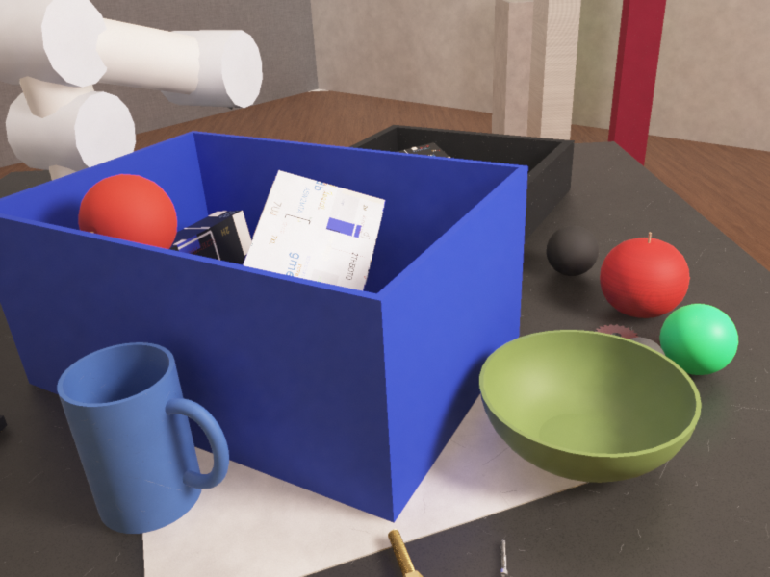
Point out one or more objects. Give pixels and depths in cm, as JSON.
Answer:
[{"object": "mug", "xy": [138, 436], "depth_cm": 41.7}, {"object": "bolt", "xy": [401, 554], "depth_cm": 41.3}]

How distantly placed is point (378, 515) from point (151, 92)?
402.3 centimetres

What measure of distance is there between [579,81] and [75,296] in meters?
3.51

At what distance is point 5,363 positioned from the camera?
2.130 ft

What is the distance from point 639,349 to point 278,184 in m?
0.33

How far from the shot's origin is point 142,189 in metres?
0.55

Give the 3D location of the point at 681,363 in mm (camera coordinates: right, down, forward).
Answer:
(249, 63, 561)

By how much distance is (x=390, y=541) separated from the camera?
426 millimetres

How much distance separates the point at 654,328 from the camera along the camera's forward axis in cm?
65.0

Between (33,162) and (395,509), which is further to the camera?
(33,162)

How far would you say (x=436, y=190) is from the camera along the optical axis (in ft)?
2.02

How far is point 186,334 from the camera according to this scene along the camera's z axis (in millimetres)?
468

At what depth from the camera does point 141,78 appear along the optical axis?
2.766ft

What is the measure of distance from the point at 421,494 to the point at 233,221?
353 millimetres

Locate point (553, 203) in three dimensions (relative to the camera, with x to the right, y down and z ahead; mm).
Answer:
(237, -119, 936)

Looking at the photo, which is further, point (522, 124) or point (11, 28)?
point (522, 124)

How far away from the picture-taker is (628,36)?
8.411ft

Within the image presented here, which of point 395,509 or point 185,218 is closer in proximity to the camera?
point 395,509
